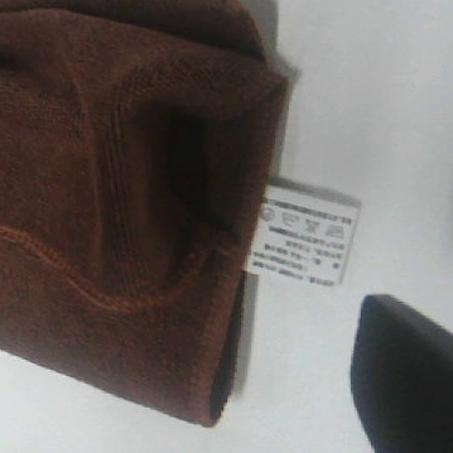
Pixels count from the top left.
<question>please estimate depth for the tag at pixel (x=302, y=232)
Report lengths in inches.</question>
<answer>6.9 inches</answer>
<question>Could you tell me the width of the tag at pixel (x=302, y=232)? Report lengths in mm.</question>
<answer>25 millimetres</answer>
